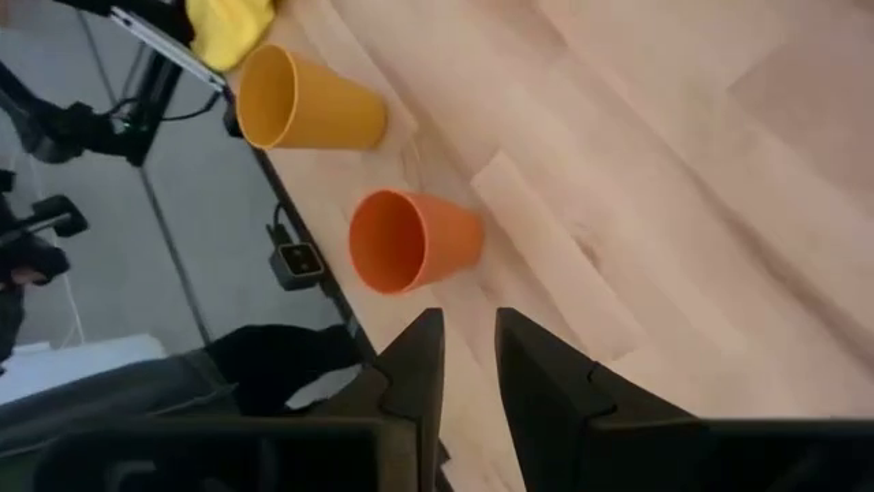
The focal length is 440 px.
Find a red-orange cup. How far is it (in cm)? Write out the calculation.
Location: (402, 264)
Endpoints: (350, 241), (482, 241)
Size in the image = 482 - 350 = 132 px
Actual size ≈ 11.4 cm
Distance from the camera = focal length * actual size / size in the image = 440 * 11.4 / 132 = 38.0 cm
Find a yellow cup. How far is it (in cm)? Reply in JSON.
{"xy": [305, 110], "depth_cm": 35.7}
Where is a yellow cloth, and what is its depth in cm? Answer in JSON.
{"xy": [228, 21], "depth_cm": 55.7}
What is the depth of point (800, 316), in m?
0.27
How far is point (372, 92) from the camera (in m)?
0.45
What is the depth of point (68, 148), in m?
0.69
